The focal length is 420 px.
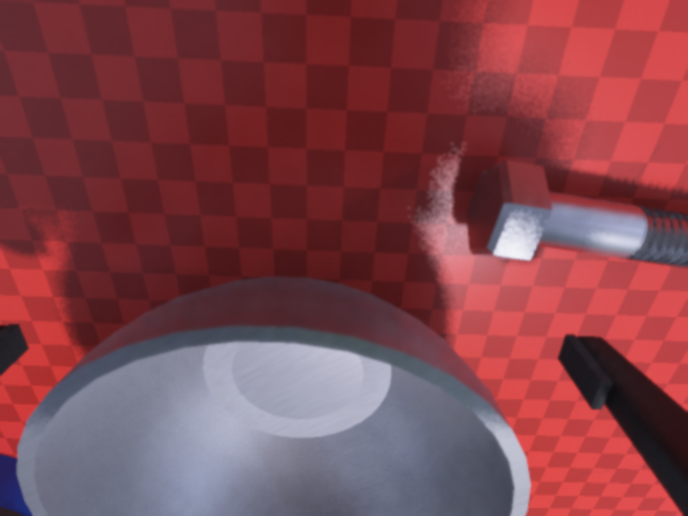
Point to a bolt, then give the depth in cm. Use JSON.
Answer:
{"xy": [573, 225], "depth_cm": 8.3}

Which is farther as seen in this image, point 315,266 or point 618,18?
point 315,266

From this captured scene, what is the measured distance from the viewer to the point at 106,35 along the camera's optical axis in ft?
0.260

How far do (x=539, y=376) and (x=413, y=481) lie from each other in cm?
4.8

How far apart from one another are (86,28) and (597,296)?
13.1 centimetres

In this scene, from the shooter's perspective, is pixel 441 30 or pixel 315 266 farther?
pixel 315 266

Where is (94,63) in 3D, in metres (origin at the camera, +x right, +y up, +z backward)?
(-0.049, 0.038, -0.082)

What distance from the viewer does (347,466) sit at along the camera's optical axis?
12.7cm

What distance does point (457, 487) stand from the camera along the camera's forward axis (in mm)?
104

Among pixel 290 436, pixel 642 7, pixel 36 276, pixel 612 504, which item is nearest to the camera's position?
pixel 642 7

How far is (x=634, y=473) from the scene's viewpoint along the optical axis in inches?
5.81

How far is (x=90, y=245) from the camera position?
102 millimetres

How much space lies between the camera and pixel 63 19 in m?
0.078

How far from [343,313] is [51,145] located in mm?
75

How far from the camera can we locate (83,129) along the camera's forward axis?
0.088 m

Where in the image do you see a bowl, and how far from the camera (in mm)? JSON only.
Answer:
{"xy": [272, 414], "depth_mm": 126}

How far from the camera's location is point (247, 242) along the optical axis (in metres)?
0.101

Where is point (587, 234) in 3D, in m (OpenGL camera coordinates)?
(0.049, 0.005, -0.083)

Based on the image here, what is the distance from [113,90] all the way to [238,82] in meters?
0.026
